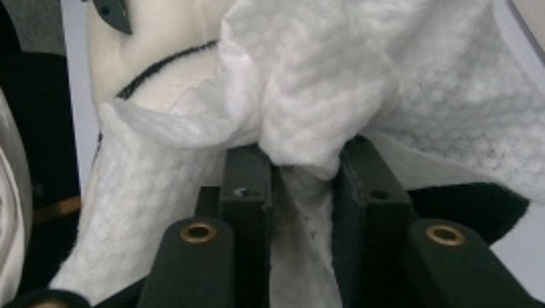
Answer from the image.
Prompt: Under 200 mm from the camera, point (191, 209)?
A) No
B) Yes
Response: B

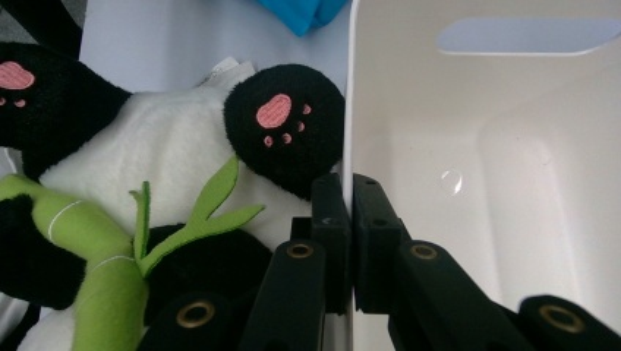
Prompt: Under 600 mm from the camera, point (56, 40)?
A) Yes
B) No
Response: A

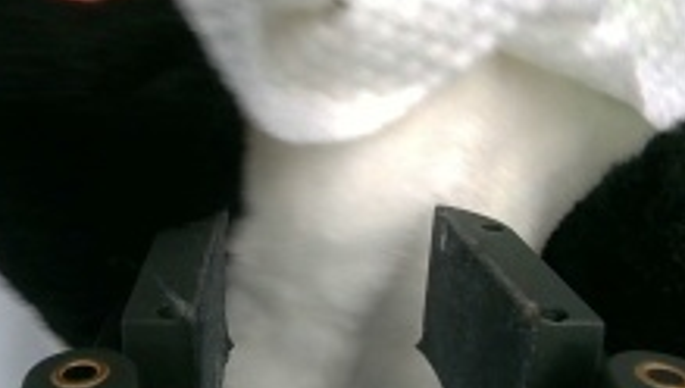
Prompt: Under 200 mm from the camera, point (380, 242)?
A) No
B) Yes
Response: B

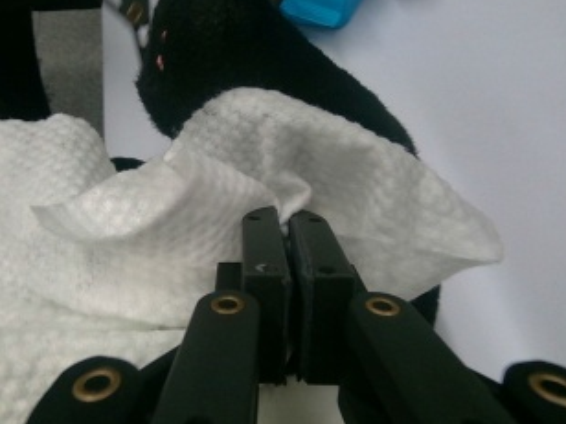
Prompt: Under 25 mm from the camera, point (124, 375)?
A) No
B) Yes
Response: A

